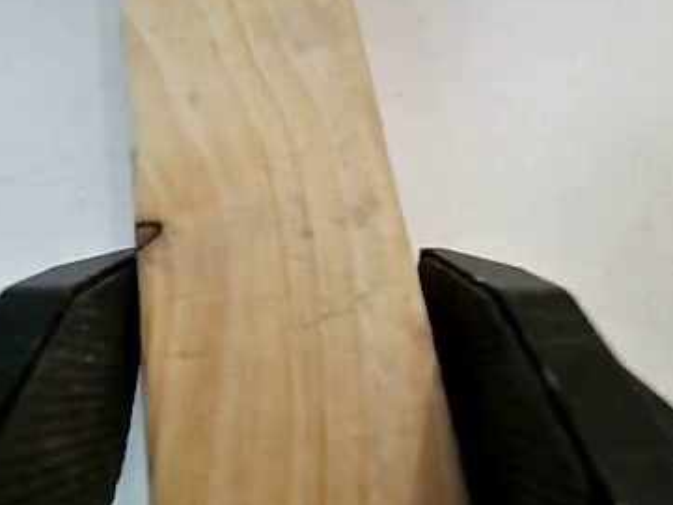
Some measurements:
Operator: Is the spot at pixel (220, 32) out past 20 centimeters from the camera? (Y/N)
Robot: N
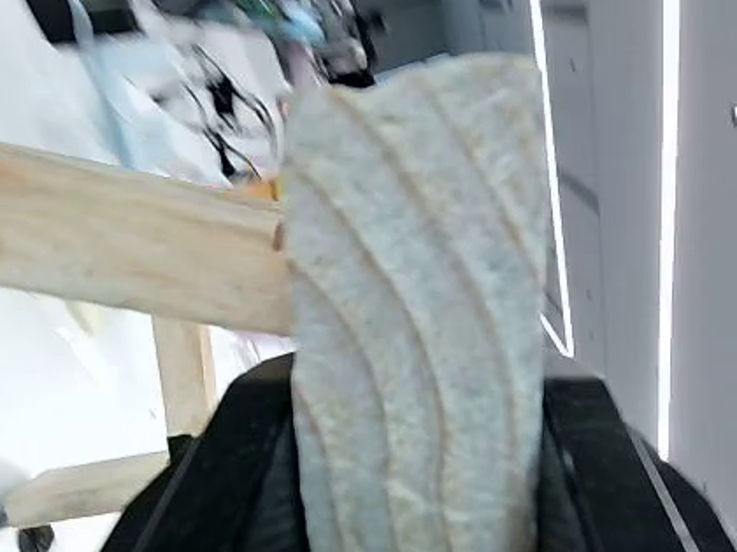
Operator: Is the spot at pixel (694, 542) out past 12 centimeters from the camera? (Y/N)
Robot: N
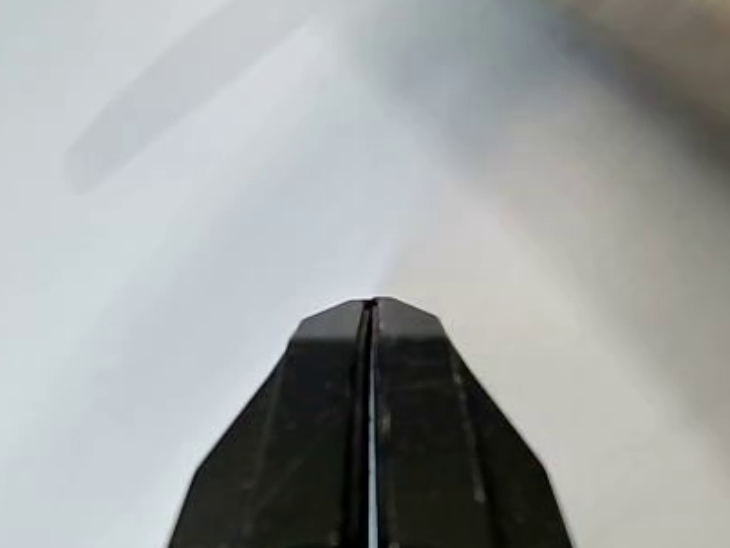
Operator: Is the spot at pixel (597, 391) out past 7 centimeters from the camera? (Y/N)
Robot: Y
